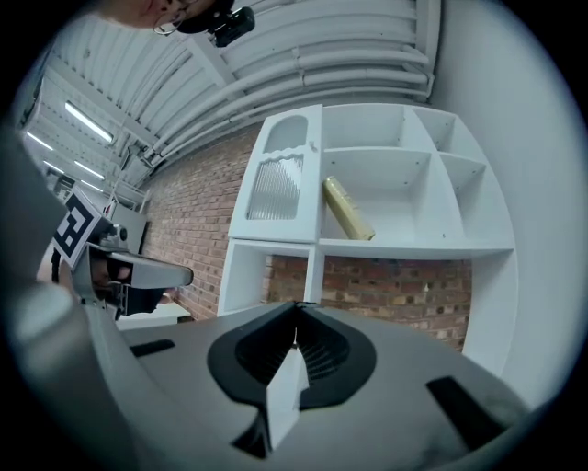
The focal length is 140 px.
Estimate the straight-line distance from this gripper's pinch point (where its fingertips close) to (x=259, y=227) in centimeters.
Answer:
33.3

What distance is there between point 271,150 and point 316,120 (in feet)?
0.742

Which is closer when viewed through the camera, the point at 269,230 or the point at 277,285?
the point at 269,230

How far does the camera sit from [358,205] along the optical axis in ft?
1.933

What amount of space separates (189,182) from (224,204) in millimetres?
807

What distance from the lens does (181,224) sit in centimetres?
112.2

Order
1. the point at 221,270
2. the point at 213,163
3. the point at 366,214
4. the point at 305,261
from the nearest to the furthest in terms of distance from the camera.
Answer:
the point at 366,214
the point at 305,261
the point at 221,270
the point at 213,163

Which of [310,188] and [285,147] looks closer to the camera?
[310,188]

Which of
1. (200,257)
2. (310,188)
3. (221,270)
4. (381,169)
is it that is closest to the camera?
(310,188)

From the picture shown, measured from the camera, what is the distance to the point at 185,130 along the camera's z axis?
4.113 ft

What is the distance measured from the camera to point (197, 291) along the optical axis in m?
0.844

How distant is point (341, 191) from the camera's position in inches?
15.59

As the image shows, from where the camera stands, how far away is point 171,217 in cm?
123.9

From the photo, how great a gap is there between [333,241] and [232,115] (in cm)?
167.2

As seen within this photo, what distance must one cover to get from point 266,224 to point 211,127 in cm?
167.6

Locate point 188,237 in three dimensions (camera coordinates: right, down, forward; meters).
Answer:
(-0.914, 0.034, 1.024)

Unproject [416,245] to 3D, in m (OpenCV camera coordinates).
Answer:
(0.304, 0.028, 0.280)

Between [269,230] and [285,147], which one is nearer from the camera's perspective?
[269,230]

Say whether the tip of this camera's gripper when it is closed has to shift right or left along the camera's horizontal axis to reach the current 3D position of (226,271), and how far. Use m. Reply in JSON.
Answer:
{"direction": "left", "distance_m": 0.221}

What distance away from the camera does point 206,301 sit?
2.623ft

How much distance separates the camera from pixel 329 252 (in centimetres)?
49.5

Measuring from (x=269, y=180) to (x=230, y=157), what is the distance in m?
1.005

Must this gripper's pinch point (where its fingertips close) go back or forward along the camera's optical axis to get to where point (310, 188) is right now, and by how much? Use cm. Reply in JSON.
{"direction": "forward", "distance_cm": 28.5}

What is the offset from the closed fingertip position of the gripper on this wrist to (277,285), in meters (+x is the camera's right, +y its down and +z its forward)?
(-0.085, 0.212, 0.574)

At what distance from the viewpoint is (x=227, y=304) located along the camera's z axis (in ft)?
1.342

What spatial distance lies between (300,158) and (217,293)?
89.8cm

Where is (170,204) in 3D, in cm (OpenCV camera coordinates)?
(-151.2, -35.4, 133.2)
